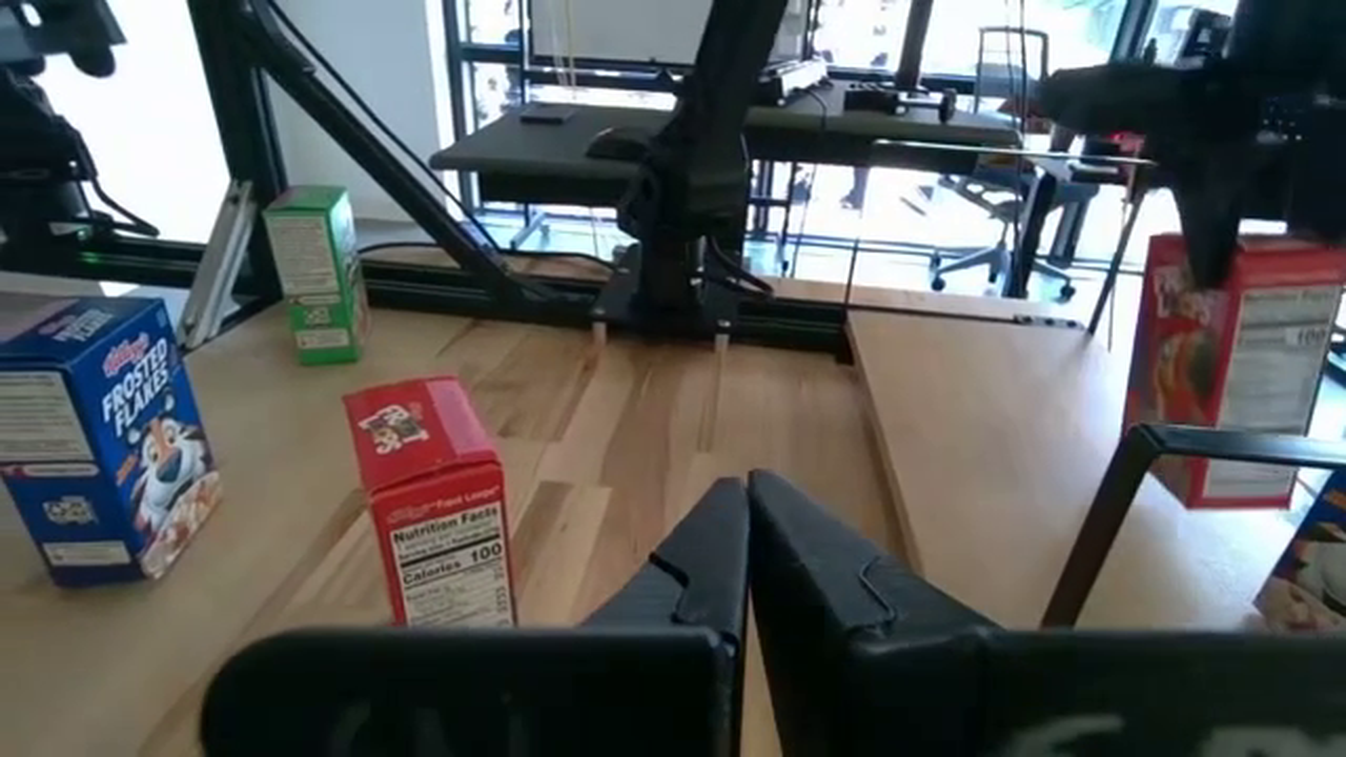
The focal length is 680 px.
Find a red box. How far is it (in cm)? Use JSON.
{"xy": [432, 476], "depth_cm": 22.0}
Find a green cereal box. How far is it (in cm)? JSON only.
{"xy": [310, 221], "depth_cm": 47.5}
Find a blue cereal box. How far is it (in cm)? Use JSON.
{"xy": [110, 476], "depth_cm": 29.2}
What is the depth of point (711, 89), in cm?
48.7
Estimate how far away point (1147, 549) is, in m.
0.32
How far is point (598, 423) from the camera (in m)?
0.47
